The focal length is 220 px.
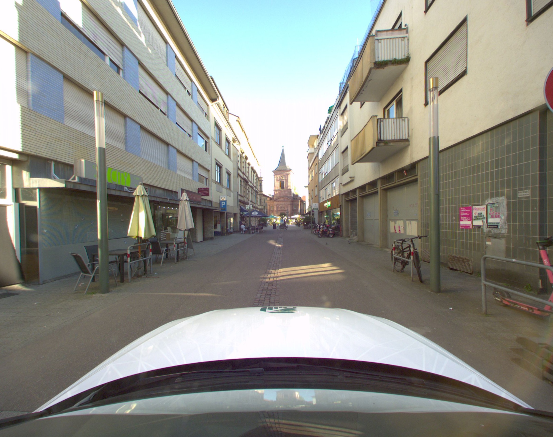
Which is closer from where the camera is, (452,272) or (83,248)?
(452,272)

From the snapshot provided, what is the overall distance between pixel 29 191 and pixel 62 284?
2563 millimetres

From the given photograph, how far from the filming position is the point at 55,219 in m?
6.02

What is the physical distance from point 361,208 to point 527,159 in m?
10.8

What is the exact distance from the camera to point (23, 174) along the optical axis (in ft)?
18.4

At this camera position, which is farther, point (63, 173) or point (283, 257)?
point (283, 257)

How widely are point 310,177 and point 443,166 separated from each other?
35.9 metres

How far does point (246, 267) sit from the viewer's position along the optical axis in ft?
24.3

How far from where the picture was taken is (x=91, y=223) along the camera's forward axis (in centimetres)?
724

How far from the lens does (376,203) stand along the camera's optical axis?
43.7 ft

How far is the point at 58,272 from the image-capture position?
6092mm

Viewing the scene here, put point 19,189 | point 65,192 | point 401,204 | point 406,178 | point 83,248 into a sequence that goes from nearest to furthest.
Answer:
point 19,189, point 65,192, point 83,248, point 406,178, point 401,204

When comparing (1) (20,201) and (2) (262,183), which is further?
(2) (262,183)

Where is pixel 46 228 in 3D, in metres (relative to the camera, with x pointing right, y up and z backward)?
(-6.00, -0.27, -5.77)

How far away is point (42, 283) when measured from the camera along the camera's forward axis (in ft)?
18.5

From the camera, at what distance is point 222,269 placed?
7.29 meters

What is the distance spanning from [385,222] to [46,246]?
13236 millimetres

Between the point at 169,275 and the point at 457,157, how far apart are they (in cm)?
904

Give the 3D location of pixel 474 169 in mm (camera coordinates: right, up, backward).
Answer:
(5222, 1276, -5882)

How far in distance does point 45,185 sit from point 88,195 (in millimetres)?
1559

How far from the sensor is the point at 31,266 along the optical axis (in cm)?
570

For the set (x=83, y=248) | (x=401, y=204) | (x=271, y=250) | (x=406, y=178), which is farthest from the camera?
(x=271, y=250)

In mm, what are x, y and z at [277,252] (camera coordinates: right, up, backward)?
(76, -1716, -11440)
